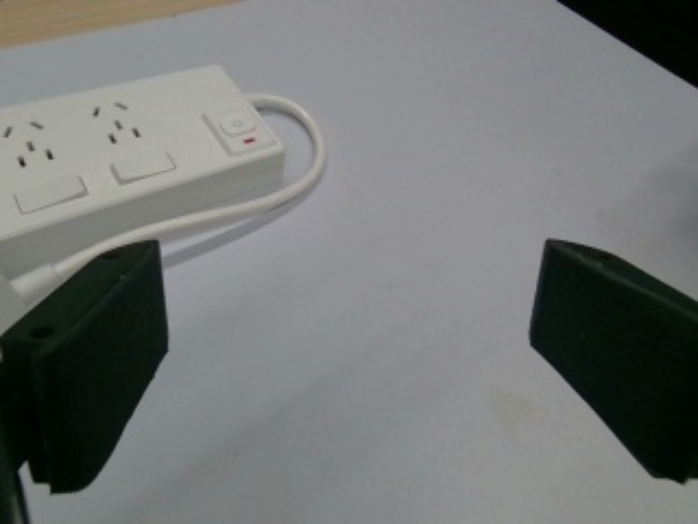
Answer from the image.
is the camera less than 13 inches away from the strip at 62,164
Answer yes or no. Yes.
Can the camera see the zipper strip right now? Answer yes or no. No.
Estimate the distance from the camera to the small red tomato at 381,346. I don't see the small red tomato anywhere in the frame.
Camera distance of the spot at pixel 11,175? 8.4 inches.
